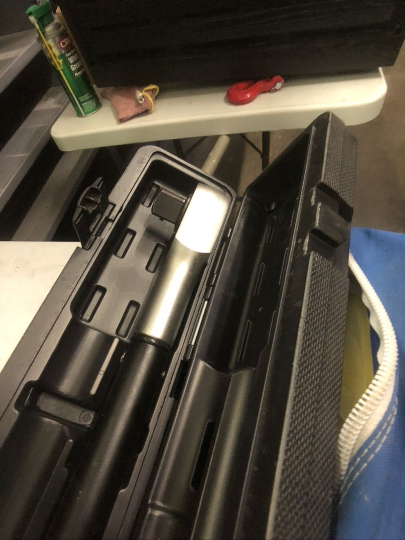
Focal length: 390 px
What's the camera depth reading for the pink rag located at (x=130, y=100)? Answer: ~83.1 cm
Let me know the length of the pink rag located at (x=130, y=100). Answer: ~11.1 cm
